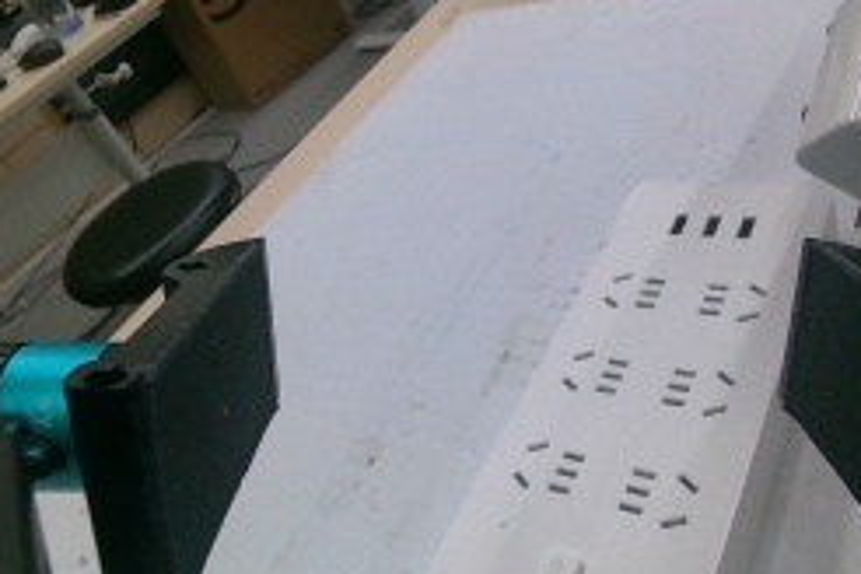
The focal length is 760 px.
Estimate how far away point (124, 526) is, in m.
0.073
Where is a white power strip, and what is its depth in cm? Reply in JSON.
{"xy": [589, 568], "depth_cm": 22.7}
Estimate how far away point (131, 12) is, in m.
1.434
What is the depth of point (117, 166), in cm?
181.0
